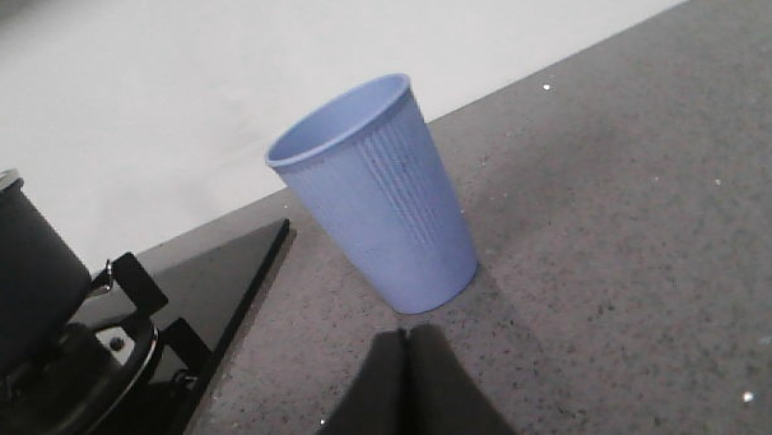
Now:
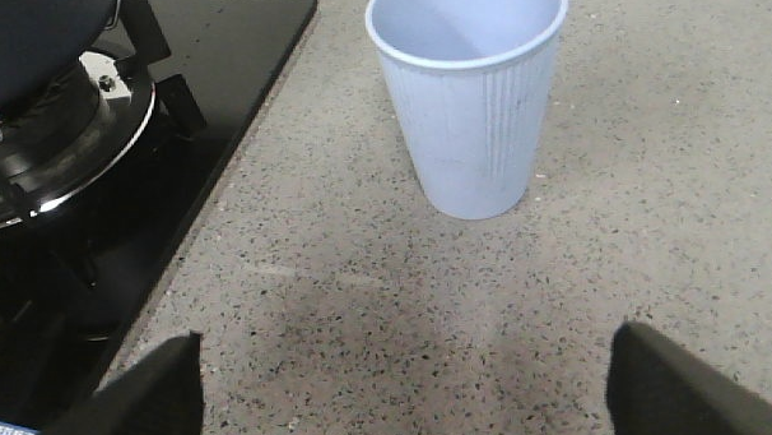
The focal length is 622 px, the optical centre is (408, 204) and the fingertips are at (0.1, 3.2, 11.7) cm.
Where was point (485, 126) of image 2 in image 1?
[384, 195]
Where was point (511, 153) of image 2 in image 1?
[428, 218]
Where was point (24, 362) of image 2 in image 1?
out of view
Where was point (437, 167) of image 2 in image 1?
[373, 260]
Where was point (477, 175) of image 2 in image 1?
[408, 252]
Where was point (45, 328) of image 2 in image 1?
out of view
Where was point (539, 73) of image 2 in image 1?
[409, 134]
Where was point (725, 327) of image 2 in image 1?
[684, 285]
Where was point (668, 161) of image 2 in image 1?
[595, 192]
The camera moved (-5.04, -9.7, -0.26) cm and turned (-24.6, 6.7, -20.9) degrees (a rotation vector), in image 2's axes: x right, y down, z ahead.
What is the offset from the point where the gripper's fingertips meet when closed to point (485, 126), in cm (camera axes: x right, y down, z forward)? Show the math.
In image 1: (384, 195)
Lens distortion: small
Without the rotation = (384, 195) rotated by (24.6, -6.7, 20.9) degrees = (363, -111)
Shift in y = -111 - 126 = -237 px
Pixels from centre = -111 - 204 = -315 px
Depth = (focal length · move down - pixels from centre · move ahead) / shift = (622 · (-9.7) - (-315) · (-0.26)) / (-237) = (-6033.4 - 81.9) / (-237) = -6115.3 / (-237) = 25.8 cm
Right of the camera = (x - centre x) · depth / focal length = (485 - 408) · 25.8 / 622 = 3.2 cm
Down from the camera = (y - centre y) · depth / focal length = (126 - 204) · 25.8 / 622 = -3.2 cm
Offset = (right, down, depth) - fingertips = (3.2, -3.2, 25.8) - (0.1, 3.2, 11.7) = (3.1, -6.4, 14.1) cm
Would closing now pinch that exact spot? no
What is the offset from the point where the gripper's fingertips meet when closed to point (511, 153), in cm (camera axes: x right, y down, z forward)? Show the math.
In image 1: (428, 218)
Lens distortion: small
Without the rotation = (428, 218) rotated by (24.6, -6.7, 20.9) degrees = (399, -65)
Shift in y = -65 - 153 = -218 px
Pixels from centre = -65 - 204 = -269 px
Depth = (focal length · move down - pixels from centre · move ahead) / shift = (622 · (-9.7) - (-269) · (-0.26)) / (-218) = (-6033.4 - 69.94) / (-218) = -6103.34 / (-218) = 28.0 cm
Right of the camera = (x - centre x) · depth / focal length = (511 - 408) · 28.0 / 622 = 4.6 cm
Down from the camera = (y - centre y) · depth / focal length = (153 - 204) · 28.0 / 622 = -2.3 cm
Offset = (right, down, depth) - fingertips = (4.6, -2.3, 28.0) - (0.1, 3.2, 11.7) = (4.5, -5.5, 16.3) cm
Would closing now pinch that exact spot? no
